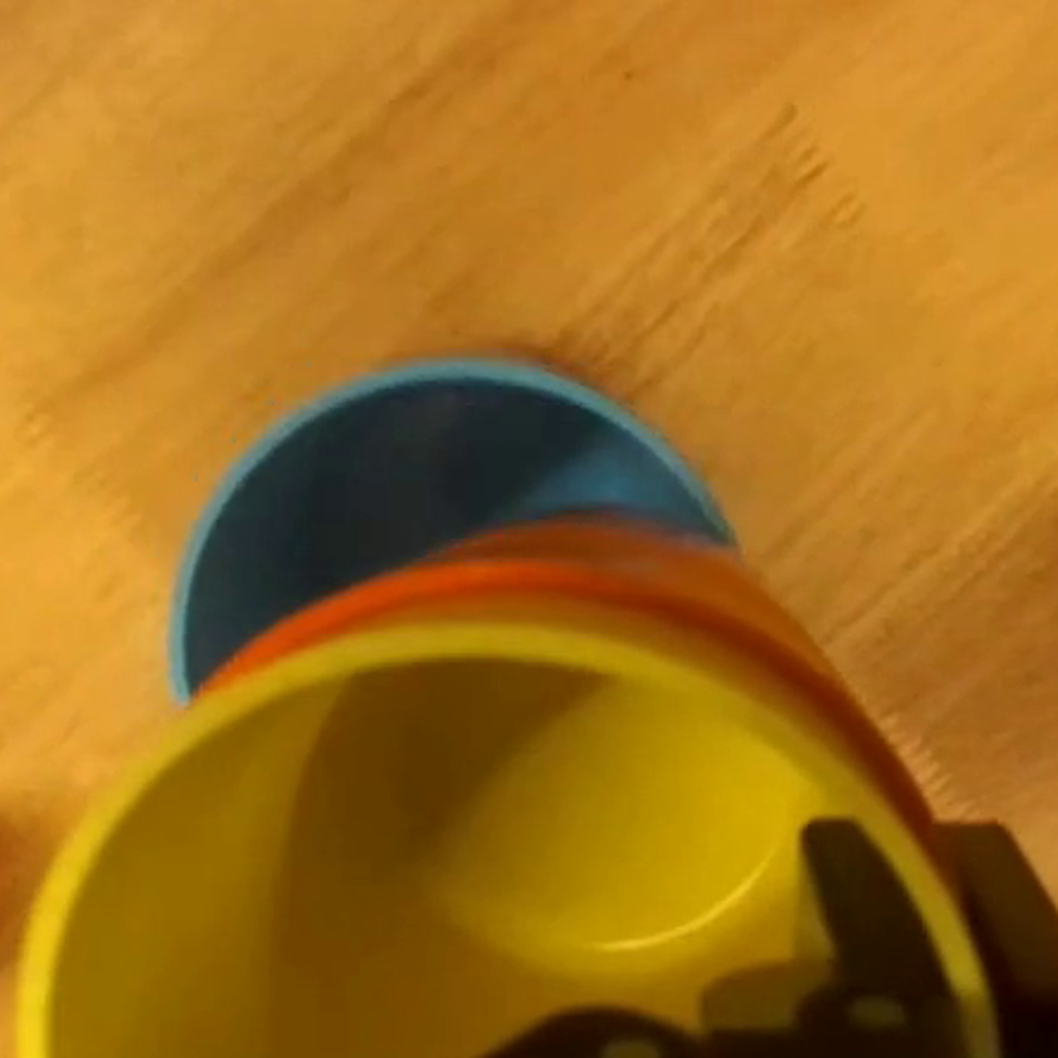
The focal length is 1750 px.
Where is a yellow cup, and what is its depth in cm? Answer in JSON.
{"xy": [446, 832], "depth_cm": 23.1}
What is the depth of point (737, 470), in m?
0.307
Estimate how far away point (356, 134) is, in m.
0.287
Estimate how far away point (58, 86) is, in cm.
28.4
